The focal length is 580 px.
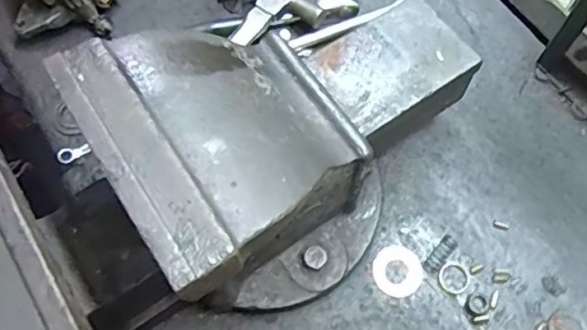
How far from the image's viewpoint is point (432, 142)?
0.685m

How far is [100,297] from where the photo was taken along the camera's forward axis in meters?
0.480

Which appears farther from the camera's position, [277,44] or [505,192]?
[505,192]

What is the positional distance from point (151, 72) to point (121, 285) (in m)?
0.177

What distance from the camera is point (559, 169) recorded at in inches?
26.73

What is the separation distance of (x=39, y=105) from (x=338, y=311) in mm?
433

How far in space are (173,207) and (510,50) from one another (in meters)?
0.532

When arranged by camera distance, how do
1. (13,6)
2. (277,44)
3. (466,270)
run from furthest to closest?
(13,6) → (466,270) → (277,44)

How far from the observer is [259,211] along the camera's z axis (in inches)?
15.43

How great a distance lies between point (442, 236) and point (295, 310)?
0.591 feet

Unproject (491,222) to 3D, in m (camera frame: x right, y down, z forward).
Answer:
(0.223, 0.063, 0.654)

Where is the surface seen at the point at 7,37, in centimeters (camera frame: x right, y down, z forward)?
(-37.5, -16.9, 75.3)

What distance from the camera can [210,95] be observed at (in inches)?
16.98

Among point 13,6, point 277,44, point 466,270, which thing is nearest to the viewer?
point 277,44

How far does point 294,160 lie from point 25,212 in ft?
0.608

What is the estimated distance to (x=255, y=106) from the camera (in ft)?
1.464

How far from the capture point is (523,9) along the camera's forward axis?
736 mm

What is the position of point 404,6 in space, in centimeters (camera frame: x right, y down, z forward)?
(11.4, -16.3, 58.0)

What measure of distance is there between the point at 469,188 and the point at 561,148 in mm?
127

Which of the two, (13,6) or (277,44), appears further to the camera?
(13,6)

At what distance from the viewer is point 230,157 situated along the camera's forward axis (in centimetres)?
40.7

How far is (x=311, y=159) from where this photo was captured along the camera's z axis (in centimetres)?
44.5
